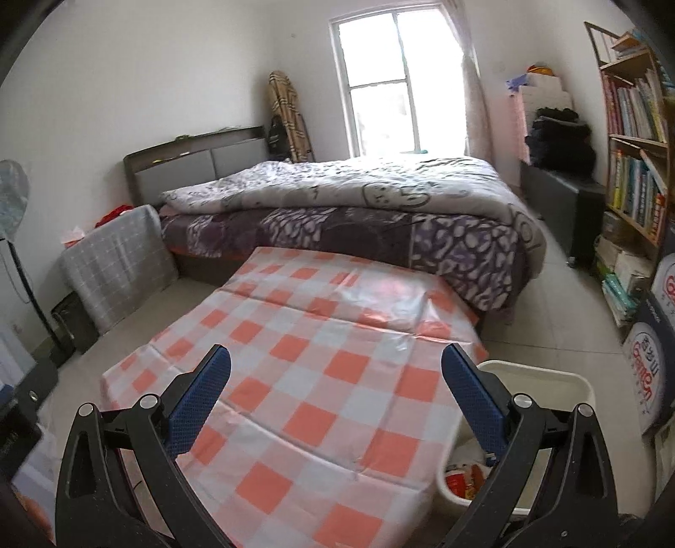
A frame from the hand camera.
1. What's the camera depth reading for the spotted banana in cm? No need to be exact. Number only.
not in the image
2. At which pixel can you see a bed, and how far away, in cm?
(337, 210), 79 centimeters
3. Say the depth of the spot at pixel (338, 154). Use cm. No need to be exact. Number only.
269
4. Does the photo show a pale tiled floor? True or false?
true
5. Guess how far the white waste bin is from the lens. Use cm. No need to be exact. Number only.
28
